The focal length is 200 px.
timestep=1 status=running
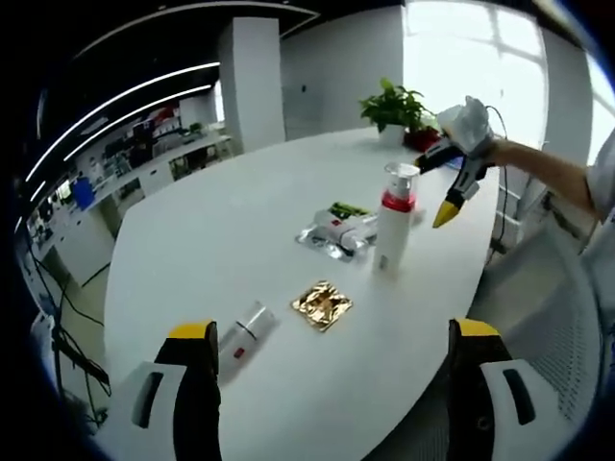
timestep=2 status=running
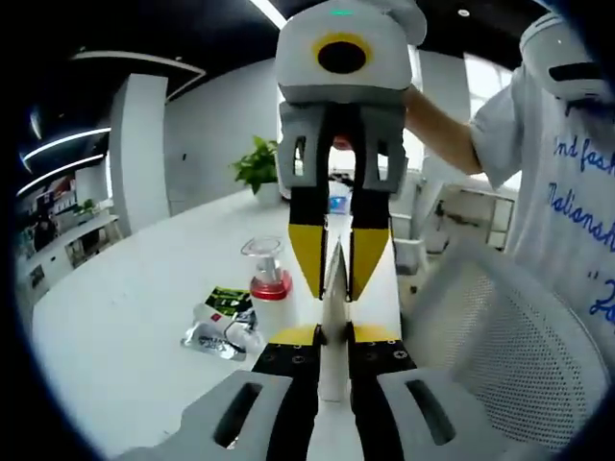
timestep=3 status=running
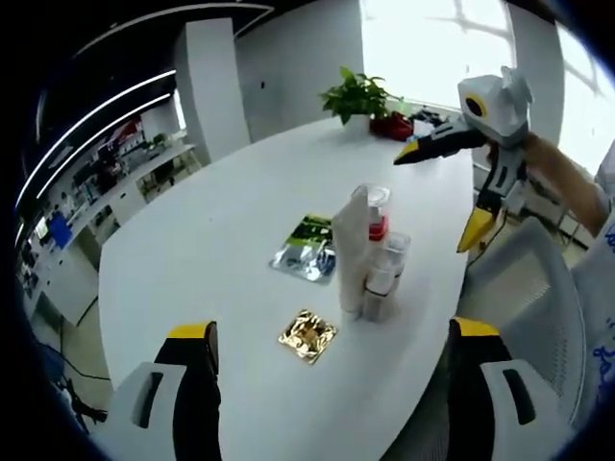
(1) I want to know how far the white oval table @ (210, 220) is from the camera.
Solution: I'd say 49.4 cm.
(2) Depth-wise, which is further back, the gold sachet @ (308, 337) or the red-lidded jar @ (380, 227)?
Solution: The more distant is the gold sachet.
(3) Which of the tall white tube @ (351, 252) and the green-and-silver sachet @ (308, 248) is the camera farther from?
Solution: I think the green-and-silver sachet.
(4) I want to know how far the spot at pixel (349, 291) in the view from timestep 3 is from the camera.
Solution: About 21.5 cm.
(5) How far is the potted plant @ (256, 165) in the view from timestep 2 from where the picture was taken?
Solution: The depth is 92.7 cm.
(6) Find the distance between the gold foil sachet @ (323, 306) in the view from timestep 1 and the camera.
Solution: Its depth is about 26.6 cm.
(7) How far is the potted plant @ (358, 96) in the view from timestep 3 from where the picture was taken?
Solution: It's about 82.7 cm away.
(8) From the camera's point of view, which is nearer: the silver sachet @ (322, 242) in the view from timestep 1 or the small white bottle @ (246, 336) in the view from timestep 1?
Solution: The small white bottle, I think.
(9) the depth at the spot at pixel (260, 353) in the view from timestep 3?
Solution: 24.1 cm or so.
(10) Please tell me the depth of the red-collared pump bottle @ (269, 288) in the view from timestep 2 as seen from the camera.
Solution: Depth: 17.6 cm.
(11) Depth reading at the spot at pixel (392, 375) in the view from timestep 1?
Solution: Around 18.4 cm.
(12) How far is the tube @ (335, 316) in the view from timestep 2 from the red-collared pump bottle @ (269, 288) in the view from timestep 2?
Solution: The distance is about 9.4 cm.
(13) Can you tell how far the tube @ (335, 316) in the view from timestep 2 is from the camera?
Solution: Roughly 10.1 cm.
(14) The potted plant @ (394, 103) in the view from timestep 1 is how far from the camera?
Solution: 82.8 cm or so.
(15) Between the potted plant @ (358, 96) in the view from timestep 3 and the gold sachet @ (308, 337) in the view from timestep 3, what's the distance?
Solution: They're about 102.3 cm apart.
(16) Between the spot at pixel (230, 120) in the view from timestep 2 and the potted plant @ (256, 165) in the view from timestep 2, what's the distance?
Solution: It comes to 189.3 cm.
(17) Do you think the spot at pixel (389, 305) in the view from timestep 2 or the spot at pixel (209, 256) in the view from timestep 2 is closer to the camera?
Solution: The spot at pixel (389, 305) in the view from timestep 2 is closer.
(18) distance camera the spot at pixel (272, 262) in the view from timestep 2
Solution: The camera is 16.9 cm from the spot at pixel (272, 262) in the view from timestep 2.
